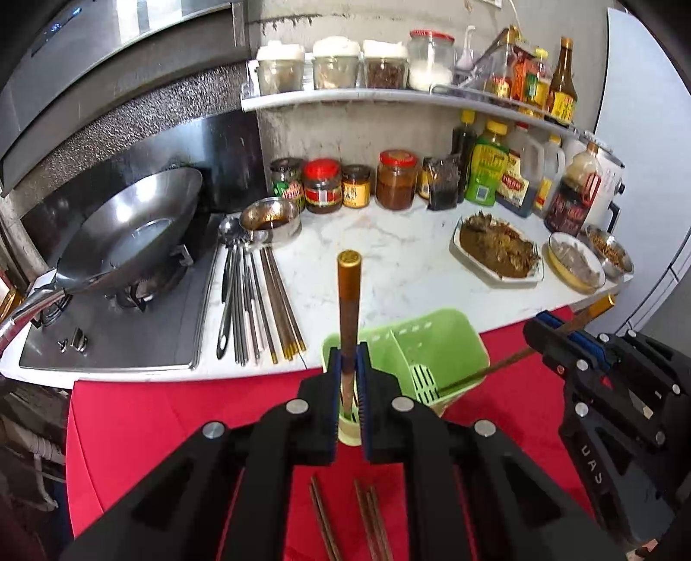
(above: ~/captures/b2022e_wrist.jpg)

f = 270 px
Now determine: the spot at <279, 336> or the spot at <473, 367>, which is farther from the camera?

spot at <279, 336>

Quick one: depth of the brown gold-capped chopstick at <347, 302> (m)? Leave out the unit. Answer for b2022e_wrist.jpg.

0.089

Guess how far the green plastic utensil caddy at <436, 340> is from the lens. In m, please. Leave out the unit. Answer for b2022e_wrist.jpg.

0.279

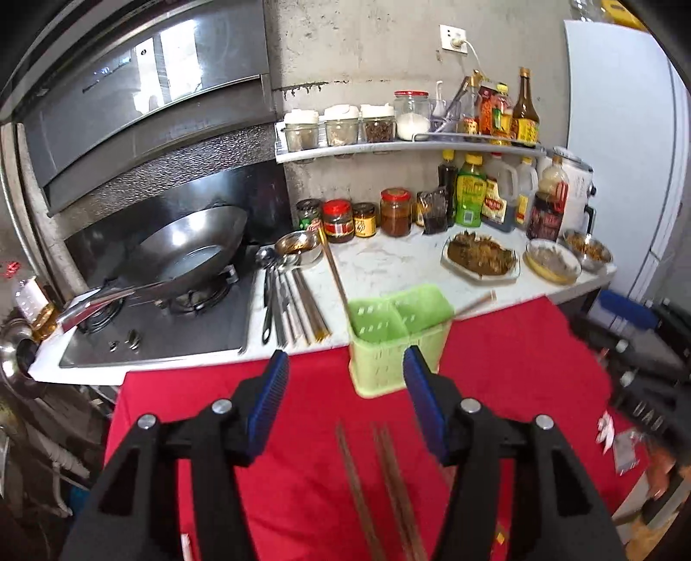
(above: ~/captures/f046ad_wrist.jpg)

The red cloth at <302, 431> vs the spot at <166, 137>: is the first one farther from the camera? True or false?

False

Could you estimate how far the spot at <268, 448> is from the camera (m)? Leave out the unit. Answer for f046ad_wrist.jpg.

0.334

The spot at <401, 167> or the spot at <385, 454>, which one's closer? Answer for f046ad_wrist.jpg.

spot at <385, 454>

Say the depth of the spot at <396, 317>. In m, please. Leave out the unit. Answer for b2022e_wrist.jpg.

0.408

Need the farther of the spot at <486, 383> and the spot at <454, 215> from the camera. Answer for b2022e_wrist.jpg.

spot at <454, 215>

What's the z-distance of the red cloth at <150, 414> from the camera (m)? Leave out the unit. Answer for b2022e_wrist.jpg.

0.283

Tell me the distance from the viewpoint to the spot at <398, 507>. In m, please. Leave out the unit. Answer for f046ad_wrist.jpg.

0.254

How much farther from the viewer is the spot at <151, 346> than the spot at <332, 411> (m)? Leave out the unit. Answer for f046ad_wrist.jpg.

0.112

